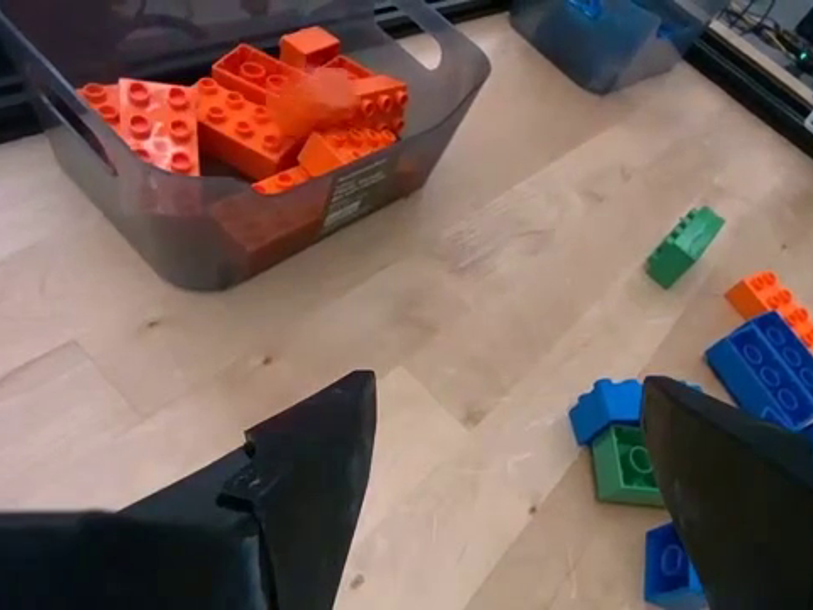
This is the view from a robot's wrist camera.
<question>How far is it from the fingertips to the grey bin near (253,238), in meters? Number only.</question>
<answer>0.174</answer>
